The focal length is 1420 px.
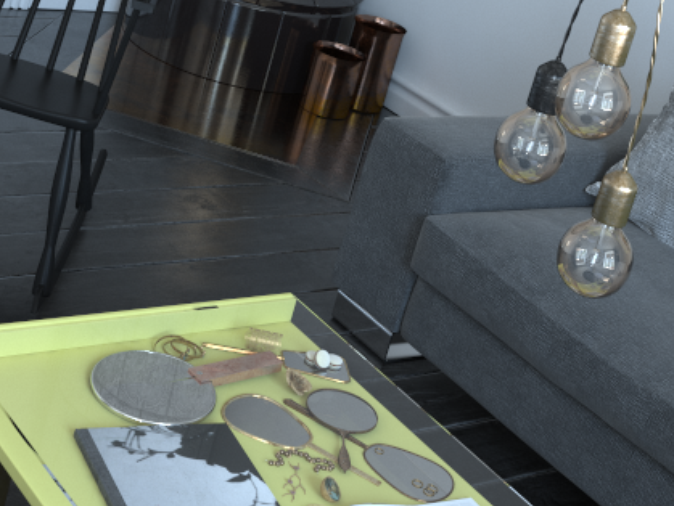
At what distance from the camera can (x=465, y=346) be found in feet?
9.51

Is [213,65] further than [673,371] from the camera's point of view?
Yes

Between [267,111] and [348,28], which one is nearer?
[267,111]

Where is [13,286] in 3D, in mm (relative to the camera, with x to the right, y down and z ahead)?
(-659, 67, 2947)

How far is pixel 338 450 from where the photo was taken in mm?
11971

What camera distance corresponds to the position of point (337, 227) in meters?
3.69

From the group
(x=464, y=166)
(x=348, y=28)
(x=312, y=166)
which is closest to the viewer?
(x=464, y=166)

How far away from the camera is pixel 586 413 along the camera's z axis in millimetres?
2685

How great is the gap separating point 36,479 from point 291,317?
10954mm

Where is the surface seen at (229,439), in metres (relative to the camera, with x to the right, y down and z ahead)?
(-0.85, 1.42, 11.59)

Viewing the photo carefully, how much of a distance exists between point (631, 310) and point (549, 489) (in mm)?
379

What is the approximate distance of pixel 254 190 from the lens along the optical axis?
3754 mm

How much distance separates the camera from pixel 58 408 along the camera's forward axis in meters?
11.0

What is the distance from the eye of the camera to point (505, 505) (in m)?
12.7

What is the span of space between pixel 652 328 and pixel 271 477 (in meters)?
9.14

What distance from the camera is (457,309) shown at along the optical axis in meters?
2.91

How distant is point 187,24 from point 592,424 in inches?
86.5

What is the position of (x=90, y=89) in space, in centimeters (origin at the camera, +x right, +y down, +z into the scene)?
(-54, -35, 311)

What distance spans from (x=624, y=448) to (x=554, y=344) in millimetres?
212

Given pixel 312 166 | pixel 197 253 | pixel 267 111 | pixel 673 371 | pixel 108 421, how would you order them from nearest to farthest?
pixel 673 371
pixel 197 253
pixel 312 166
pixel 267 111
pixel 108 421

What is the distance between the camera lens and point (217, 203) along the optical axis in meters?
3.61

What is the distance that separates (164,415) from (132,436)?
1.05ft
